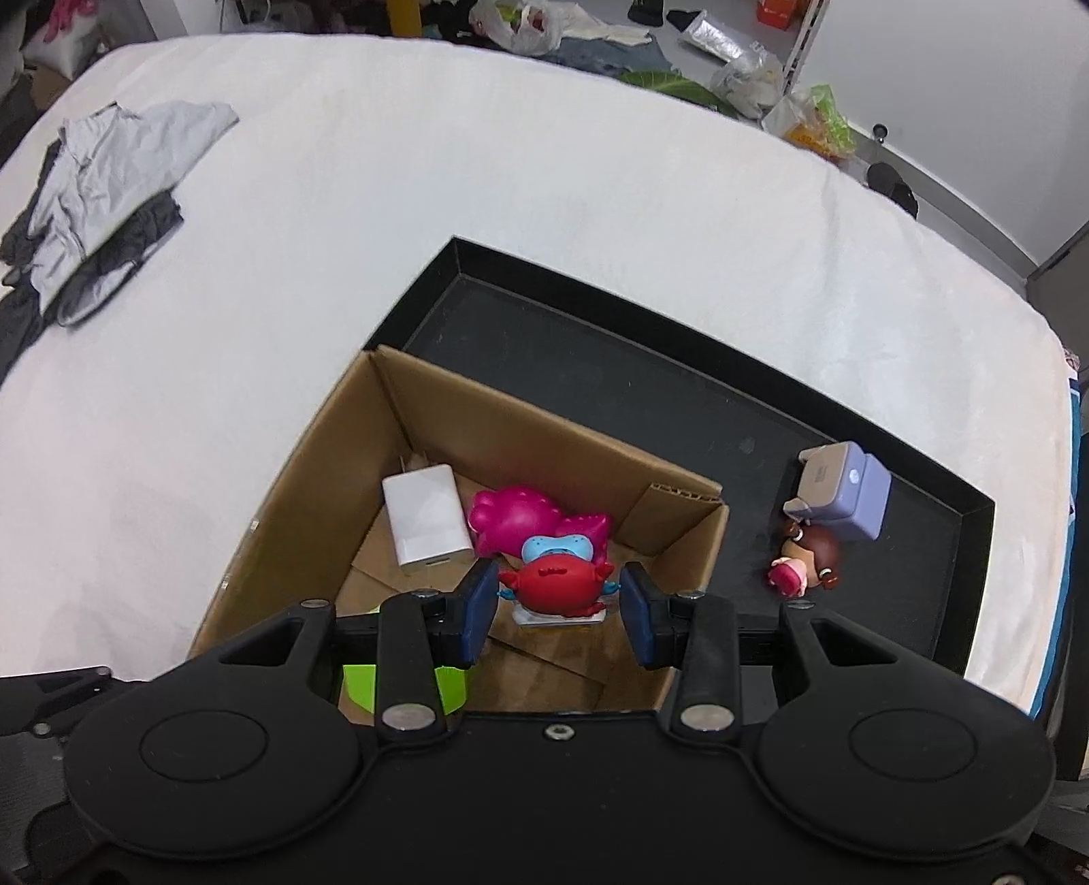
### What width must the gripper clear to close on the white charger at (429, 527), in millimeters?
36 millimeters

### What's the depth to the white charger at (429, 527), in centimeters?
23.4 centimeters

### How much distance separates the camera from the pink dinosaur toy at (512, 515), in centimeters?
22.5 centimeters

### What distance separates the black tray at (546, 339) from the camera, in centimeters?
30.9 centimeters

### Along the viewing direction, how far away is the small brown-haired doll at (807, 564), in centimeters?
24.7 centimeters

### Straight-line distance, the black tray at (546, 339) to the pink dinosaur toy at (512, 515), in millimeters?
129 millimeters

